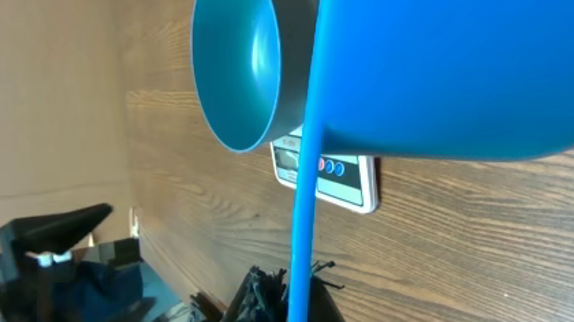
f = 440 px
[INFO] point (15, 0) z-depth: 0.958 meters.
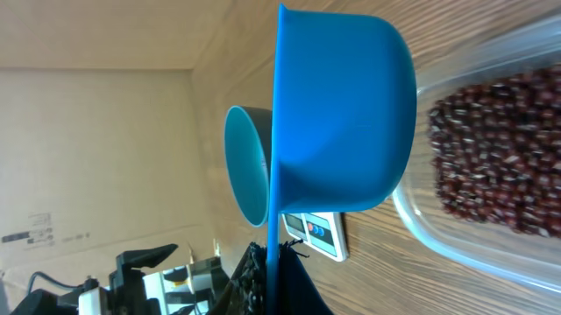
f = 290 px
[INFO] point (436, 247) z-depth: 0.258 meters.
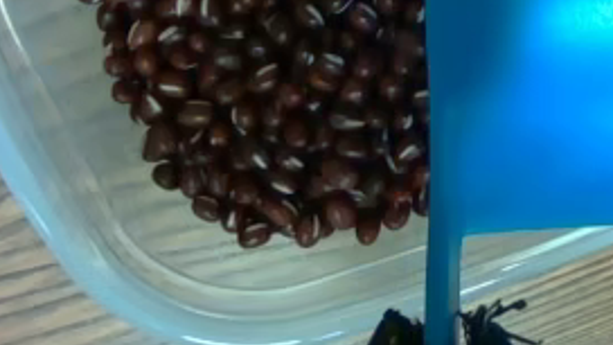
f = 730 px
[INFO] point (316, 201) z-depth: 0.162 meters.
